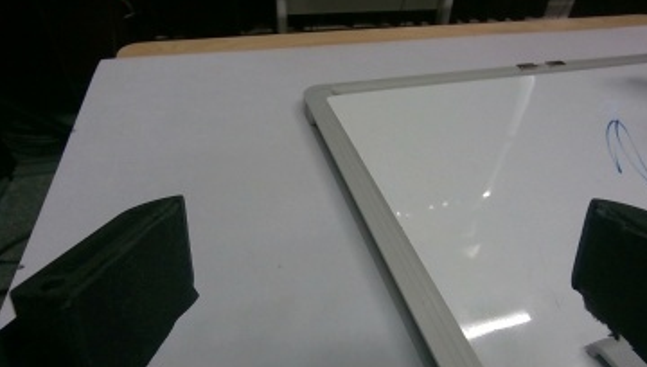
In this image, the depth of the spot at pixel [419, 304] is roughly 16.6 cm.
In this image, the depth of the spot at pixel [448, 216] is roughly 21.0 cm.
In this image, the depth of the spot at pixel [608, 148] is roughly 26.2 cm.
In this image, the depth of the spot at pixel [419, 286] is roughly 17.2 cm.
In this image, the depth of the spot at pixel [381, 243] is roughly 19.2 cm.
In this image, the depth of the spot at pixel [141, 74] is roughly 35.7 cm.
